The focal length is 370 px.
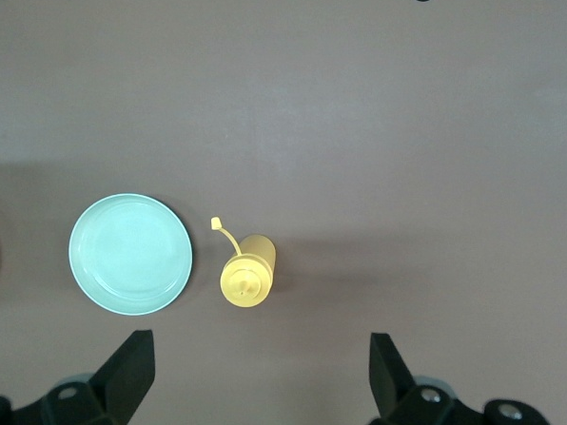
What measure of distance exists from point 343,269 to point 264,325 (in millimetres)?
164

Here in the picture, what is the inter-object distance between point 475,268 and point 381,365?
21.85 inches

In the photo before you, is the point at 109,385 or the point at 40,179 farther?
the point at 40,179

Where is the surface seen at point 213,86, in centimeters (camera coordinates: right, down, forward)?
(-11.1, -20.1, 58.2)

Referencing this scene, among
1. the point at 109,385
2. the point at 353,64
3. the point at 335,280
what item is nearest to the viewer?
the point at 109,385

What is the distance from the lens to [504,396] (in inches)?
24.77

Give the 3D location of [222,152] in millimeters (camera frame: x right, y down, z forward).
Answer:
(-99, -97, 593)

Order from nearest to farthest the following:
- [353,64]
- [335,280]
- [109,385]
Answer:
[109,385], [353,64], [335,280]

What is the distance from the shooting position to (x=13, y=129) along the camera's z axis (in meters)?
0.598

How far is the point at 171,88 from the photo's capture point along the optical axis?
584mm

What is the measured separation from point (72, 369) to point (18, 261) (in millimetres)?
207

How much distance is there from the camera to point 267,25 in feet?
1.868

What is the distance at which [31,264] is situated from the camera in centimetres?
62.3

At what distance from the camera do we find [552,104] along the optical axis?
22.50 inches

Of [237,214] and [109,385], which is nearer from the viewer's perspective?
[109,385]

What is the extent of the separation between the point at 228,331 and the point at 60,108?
457 mm

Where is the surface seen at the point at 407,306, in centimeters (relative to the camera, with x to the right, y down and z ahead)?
(20.8, 15.8, 61.4)

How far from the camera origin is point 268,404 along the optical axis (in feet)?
2.106

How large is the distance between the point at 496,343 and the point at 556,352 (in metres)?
0.104

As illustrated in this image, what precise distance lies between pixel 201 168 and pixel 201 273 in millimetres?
174

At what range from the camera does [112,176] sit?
1.977 ft

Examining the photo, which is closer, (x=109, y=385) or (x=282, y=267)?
(x=109, y=385)

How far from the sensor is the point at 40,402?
0.106 metres
